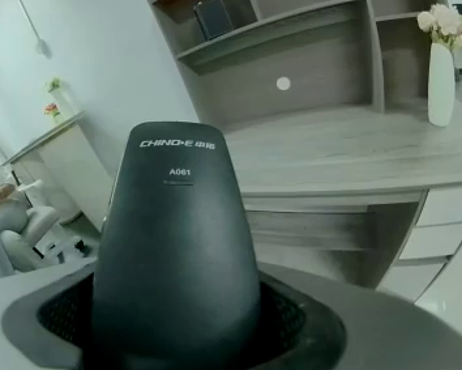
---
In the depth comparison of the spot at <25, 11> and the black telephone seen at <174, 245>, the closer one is the black telephone seen at <174, 245>.
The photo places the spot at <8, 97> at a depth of 120.2 cm.
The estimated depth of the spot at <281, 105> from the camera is 76.2 cm.
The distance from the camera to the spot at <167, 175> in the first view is 8.8 cm.
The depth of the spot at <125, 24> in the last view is 63.4 cm.
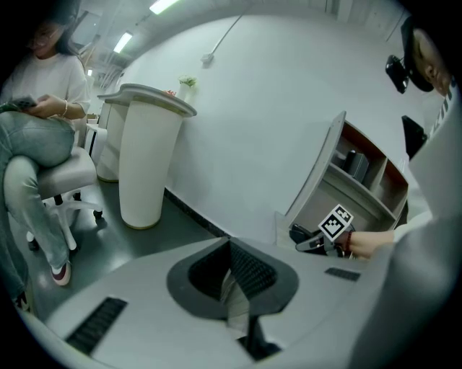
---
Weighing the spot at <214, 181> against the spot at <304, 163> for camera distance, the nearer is the spot at <304, 163>.
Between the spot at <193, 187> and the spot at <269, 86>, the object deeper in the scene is the spot at <193, 187>.
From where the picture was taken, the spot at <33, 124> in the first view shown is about 136.4 cm away.
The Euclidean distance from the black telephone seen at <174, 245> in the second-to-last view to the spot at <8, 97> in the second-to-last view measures 291.6 cm.
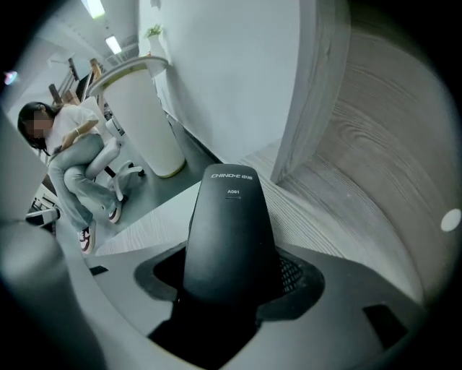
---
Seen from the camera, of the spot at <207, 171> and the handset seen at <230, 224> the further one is the spot at <207, 171>.
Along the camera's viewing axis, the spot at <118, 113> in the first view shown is 99.6 cm out.
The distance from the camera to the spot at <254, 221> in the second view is 67.3 cm.
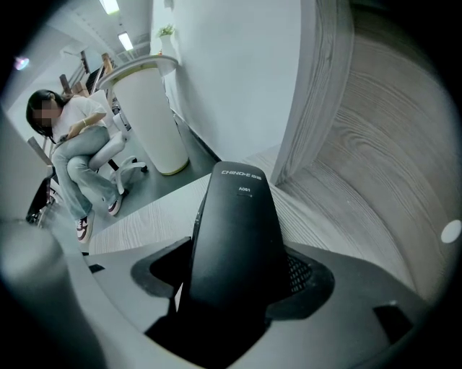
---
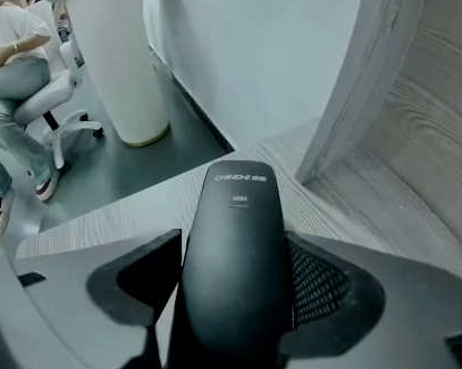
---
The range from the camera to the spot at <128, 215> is 15.0 cm.
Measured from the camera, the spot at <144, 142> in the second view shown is 38.7 cm away.
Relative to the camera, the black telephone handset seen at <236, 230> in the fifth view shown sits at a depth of 10.4 cm.
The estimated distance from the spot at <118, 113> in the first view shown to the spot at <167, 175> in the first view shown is 118.8 cm.
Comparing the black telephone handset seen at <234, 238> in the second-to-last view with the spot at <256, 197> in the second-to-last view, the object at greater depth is the spot at <256, 197> in the second-to-last view.
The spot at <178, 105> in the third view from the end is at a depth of 86.7 cm.
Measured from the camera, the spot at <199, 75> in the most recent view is 64.9 cm away.
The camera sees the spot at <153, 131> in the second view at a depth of 39.2 cm.
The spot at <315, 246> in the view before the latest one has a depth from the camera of 9.7 cm.
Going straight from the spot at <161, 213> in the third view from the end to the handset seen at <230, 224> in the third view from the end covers 11.4 cm.
